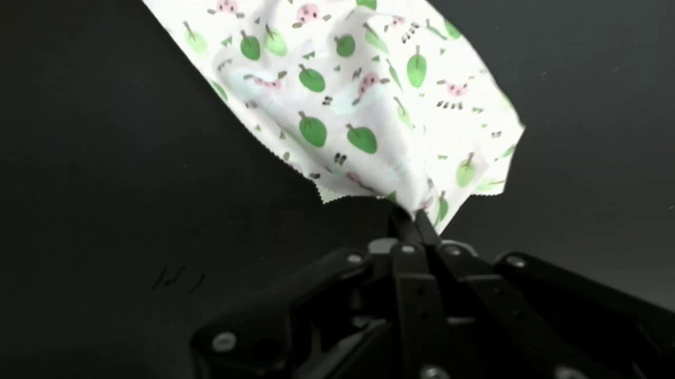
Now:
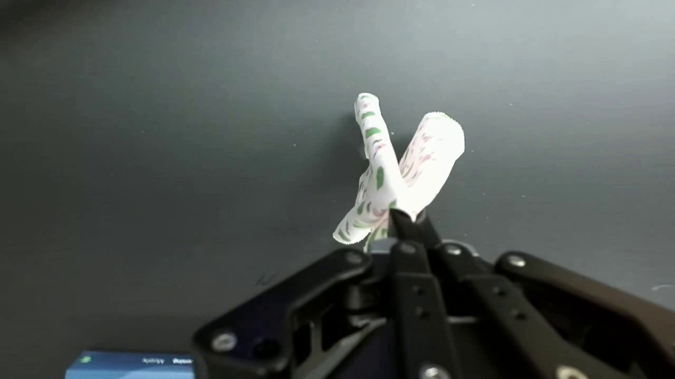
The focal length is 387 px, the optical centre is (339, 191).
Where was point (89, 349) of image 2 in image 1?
out of view
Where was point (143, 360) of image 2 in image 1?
out of view
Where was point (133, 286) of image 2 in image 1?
out of view
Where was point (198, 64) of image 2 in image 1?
out of view
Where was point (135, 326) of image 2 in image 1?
out of view
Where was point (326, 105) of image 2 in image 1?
out of view
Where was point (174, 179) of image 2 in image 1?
out of view
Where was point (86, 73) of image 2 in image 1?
out of view
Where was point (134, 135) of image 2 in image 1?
out of view
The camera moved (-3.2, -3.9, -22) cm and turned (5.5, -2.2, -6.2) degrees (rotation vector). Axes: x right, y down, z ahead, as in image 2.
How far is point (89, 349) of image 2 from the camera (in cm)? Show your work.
In image 1: out of view, so can't triangulate
Estimated depth ~ 55.1 cm
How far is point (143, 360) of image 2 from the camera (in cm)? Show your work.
In image 1: out of view, so can't triangulate
Estimated depth ~ 52.3 cm
